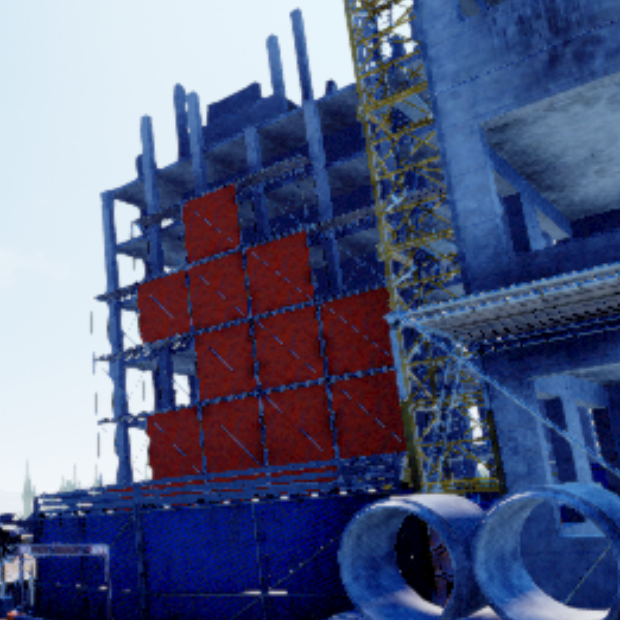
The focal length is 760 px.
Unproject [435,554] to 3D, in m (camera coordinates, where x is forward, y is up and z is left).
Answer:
(13.14, -4.06, -1.92)

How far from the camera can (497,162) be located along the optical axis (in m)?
14.9

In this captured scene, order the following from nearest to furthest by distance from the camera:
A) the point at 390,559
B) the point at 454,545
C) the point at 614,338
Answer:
1. the point at 454,545
2. the point at 390,559
3. the point at 614,338

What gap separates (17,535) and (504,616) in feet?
113

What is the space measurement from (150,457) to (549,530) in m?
34.5

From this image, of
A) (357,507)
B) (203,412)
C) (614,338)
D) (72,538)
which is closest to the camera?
(357,507)

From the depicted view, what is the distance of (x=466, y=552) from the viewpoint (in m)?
7.06

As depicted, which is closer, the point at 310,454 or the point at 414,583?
the point at 414,583

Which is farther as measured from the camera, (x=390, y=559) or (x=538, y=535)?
(x=538, y=535)

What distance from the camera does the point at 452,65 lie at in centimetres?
1298

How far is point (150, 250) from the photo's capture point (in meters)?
47.8

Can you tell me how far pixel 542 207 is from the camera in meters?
17.5

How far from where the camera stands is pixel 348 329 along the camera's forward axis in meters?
38.1

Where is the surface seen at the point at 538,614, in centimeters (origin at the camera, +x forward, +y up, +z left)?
(710, -266, -189)

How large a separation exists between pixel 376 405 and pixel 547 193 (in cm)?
2046

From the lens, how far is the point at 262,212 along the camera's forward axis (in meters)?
43.9

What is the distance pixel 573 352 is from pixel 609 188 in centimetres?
769

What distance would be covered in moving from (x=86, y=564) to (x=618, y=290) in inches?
339

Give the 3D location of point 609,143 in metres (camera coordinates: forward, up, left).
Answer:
(15.49, 3.05, -5.28)

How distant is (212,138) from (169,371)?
660 inches

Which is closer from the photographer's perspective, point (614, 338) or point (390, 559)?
point (390, 559)

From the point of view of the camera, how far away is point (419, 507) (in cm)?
726

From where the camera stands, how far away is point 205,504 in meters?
10.0
